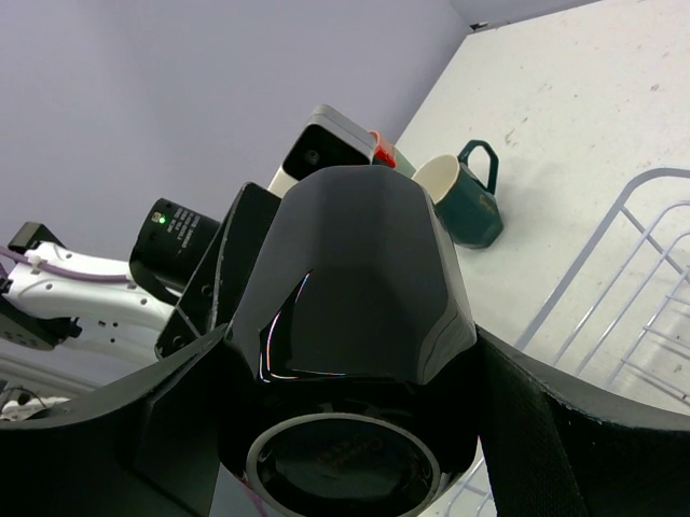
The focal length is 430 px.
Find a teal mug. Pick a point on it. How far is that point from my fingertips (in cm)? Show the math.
Where the fingertips would meet: at (349, 316), depth ≈ 14.9 cm
Teal mug: at (466, 205), depth ≈ 48.2 cm
Forward = object depth - fingertip depth = 48.2 - 14.9 = 33.3 cm
Right of the fingertips ≈ 12.9 cm
Down from the fingertips ≈ -8.6 cm
Distance = √(forward² + right² + down²) = √(33.3² + 12.9² + (-8.6)²) = 36.7 cm
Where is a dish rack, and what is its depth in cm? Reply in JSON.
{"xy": [621, 298], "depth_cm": 38.0}
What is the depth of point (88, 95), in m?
0.670
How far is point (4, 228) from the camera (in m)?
0.680
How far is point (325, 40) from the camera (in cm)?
78.8
